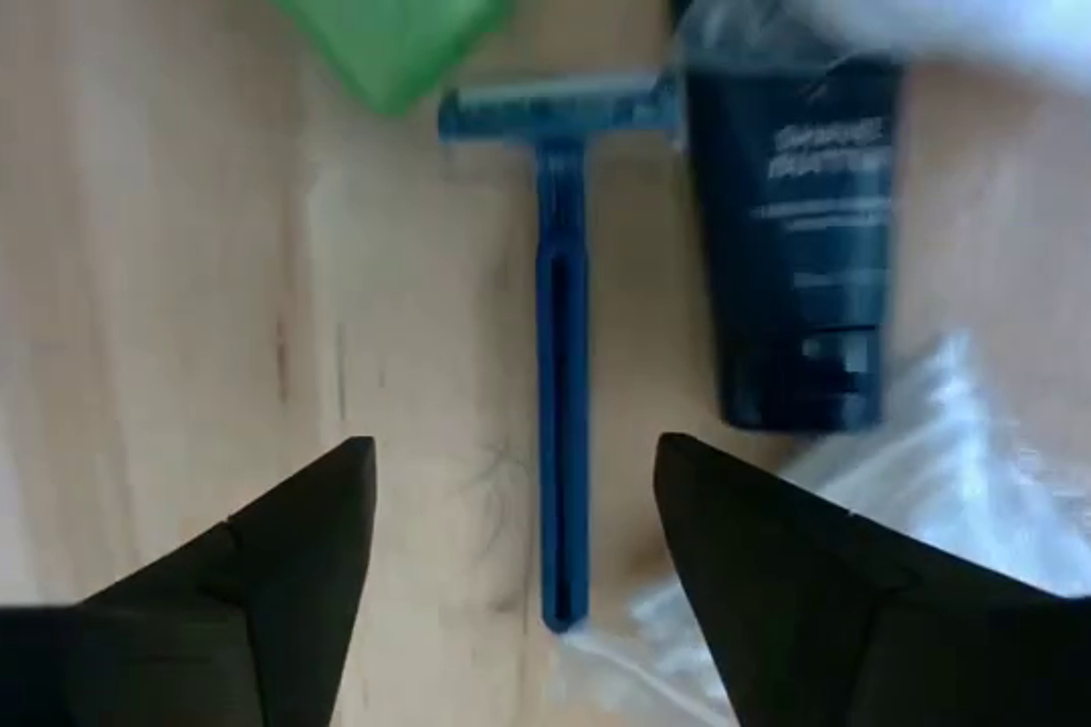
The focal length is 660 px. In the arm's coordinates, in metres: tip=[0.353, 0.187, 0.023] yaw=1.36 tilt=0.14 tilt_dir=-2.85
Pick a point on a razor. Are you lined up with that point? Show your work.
Razor: pixel (560, 346)
Going straight down, the gripper lands at: (527, 419)
Offset right in the image ≈ 0.006 m
Offset up in the image ≈ 0.016 m
Image right, in the arm's axes = (cos(yaw), sin(yaw)) = (cos(1.36), sin(1.36)) = (0.209, 0.978)
Image up, in the arm's axes = (-sin(yaw), cos(yaw)) = (-0.978, 0.209)
Move = offset right · image right + offset up · image up = 0.006 · (0.209, 0.978) + 0.016 · (-0.978, 0.209) = (-0.014, 0.009) m
Goal = tip + move = (0.353, 0.187) + (-0.014, 0.009) = (0.339, 0.196) m
Length of the move = √((-0.014)² + 0.009²) = 0.017 m
Lined up (within 0.02 m)? 0.017 < 0.02, so yes
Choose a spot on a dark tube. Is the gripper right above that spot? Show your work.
Dark tube: pixel (803, 241)
Going straight down, the gripper lands at: (527, 419)
Offset right in the image ≈ 0.046 m
Offset up in the image ≈ 0.037 m
Image right, in the arm's axes = (cos(yaw), sin(yaw)) = (cos(1.36), sin(1.36)) = (0.209, 0.978)
Image up, in the arm's axes = (-sin(yaw), cos(yaw)) = (-0.978, 0.209)
Move = offset right · image right + offset up · image up = 0.046 · (0.209, 0.978) + 0.037 · (-0.978, 0.209) = (-0.027, 0.053) m
Goal = tip + move = (0.353, 0.187) + (-0.027, 0.053) = (0.326, 0.240) m
Length of the move = √((-0.027)² + 0.053²) = 0.059 m
Lined up (within 0.02 m)? 0.059 ≥ 0.02, so no
